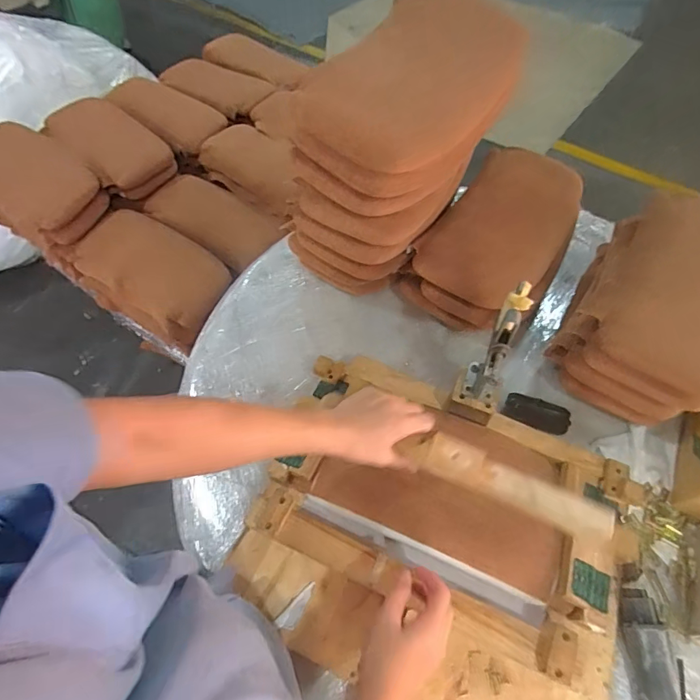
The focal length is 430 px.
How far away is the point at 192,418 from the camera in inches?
17.40

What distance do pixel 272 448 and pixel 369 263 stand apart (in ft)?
1.334

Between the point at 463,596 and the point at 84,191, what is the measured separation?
57.96 inches

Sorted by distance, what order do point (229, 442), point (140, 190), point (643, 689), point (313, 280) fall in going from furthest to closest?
point (140, 190)
point (313, 280)
point (643, 689)
point (229, 442)

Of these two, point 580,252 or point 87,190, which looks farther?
point 87,190

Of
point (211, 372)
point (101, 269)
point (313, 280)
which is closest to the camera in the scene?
point (211, 372)

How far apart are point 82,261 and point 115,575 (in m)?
1.254

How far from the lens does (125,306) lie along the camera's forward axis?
1.270 meters

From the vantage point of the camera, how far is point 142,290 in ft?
4.111

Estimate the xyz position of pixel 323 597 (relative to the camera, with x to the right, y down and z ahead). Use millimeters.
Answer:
(-36, 347, 615)

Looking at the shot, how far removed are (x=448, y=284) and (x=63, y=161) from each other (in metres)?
1.337

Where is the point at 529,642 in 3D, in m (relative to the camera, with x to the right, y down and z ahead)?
(0.237, 0.384, 0.561)

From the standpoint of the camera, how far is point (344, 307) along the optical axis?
0.912m

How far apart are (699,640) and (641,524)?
15.4 cm

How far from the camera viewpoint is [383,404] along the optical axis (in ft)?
1.858

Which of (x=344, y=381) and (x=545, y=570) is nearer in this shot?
(x=545, y=570)

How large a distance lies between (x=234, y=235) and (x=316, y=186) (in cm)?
70.5

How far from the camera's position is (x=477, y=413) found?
669mm

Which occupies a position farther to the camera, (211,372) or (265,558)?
(211,372)

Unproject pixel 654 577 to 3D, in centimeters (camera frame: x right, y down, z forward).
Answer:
(45.5, 33.9, 62.4)

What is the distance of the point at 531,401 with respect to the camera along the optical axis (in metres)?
0.763

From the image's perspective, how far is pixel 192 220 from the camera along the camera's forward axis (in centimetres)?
138.6

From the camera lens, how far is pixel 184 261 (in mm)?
1254
